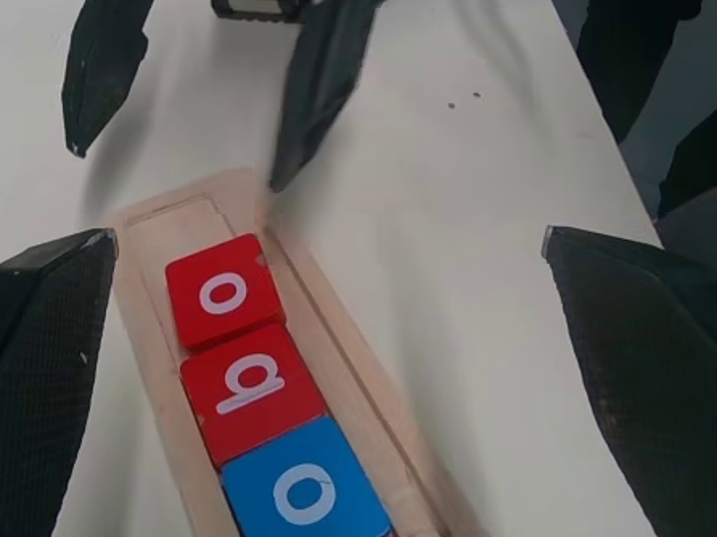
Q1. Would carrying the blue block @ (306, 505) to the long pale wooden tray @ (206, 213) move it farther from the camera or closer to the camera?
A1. farther

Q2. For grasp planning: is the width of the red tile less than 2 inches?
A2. Yep.

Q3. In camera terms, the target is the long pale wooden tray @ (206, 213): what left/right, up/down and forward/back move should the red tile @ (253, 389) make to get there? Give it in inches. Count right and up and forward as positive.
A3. -0.8, +1.8, +2.3

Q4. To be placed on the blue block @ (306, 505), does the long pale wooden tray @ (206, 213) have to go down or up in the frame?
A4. down

